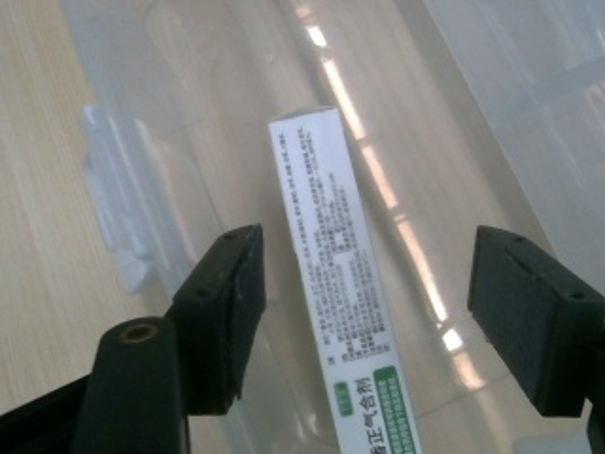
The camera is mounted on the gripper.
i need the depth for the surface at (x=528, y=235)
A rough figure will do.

Close to 0.24 meters.

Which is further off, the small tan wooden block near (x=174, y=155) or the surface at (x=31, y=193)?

I can't see the small tan wooden block here.

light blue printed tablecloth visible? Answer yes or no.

no

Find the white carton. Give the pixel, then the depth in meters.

(x=337, y=275), 0.14 meters

